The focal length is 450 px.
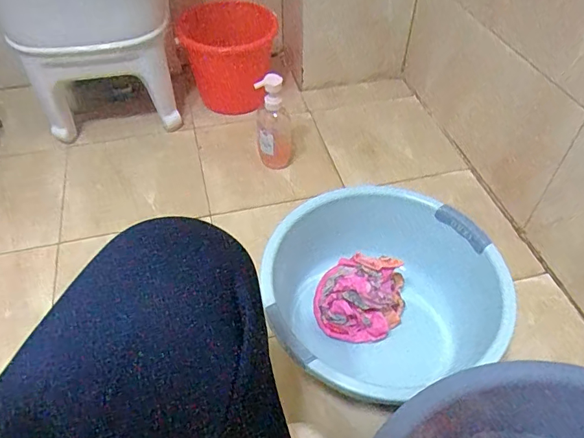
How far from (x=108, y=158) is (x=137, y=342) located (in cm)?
77.4

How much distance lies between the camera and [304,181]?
1.087 m

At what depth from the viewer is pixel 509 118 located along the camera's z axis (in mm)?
938

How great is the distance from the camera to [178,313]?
1.139ft

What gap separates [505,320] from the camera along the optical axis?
0.632 metres

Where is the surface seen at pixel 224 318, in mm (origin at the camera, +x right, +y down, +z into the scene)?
(-55, 81, 369)

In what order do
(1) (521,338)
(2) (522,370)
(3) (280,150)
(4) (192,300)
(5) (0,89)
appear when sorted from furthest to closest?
(5) (0,89) > (3) (280,150) > (1) (521,338) > (2) (522,370) > (4) (192,300)

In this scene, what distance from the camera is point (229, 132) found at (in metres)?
1.087

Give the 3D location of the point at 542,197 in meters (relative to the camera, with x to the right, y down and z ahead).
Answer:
(0.465, -0.039, 0.845)

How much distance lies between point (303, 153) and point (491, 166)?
414mm

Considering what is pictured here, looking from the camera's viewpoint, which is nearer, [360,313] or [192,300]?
[192,300]

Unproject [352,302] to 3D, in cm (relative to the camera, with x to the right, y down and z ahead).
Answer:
(9.6, 13.2, 71.9)

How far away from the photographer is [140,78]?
42.00 inches

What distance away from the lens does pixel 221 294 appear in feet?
1.179

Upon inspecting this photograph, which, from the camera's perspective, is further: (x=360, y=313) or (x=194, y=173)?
(x=194, y=173)

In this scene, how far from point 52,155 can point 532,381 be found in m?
1.000

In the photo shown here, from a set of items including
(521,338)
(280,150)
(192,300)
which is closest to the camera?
(192,300)

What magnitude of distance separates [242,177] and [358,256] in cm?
35.2

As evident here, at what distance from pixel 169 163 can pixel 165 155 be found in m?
0.039

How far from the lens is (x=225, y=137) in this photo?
3.532 ft

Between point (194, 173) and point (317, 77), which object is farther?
point (317, 77)

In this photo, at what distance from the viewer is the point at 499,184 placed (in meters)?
0.959

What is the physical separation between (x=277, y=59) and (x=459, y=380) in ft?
3.355
